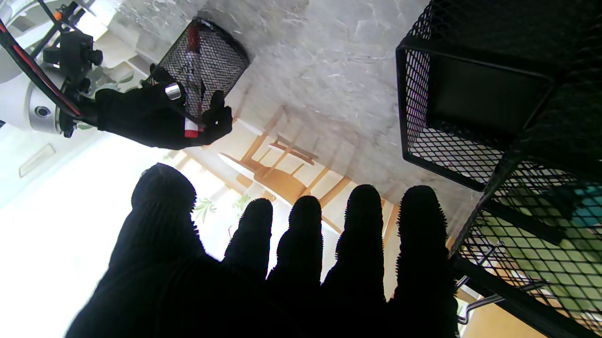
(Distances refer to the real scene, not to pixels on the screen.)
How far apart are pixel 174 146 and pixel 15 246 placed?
761 mm

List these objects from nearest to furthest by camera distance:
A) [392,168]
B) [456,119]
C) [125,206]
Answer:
[456,119] → [392,168] → [125,206]

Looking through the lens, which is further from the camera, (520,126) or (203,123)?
(203,123)

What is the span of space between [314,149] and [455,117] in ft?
1.15

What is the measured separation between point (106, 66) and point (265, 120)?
0.82 meters

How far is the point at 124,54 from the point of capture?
0.97m

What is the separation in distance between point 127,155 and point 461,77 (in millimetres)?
905

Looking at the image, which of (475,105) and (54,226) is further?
(54,226)

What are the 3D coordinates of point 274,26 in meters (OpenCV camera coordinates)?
(-0.016, -0.124, 0.218)

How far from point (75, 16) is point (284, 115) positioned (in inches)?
39.09

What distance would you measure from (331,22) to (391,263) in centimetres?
42.8

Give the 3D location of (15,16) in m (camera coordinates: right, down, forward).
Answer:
(-1.195, -0.668, 1.063)

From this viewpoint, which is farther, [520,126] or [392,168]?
[392,168]

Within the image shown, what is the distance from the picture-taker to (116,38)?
0.97 meters

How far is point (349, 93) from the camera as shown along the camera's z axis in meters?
0.24

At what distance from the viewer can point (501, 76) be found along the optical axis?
5.04 inches

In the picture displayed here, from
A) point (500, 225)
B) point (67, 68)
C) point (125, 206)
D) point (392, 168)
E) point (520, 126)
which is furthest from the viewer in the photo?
point (125, 206)

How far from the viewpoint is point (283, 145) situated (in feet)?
2.19

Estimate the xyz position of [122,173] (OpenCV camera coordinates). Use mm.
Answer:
(-514, 4, 765)

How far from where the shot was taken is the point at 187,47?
283 millimetres

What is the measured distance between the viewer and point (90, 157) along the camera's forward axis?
2.715ft

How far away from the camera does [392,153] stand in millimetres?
304

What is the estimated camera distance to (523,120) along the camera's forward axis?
14.4 centimetres
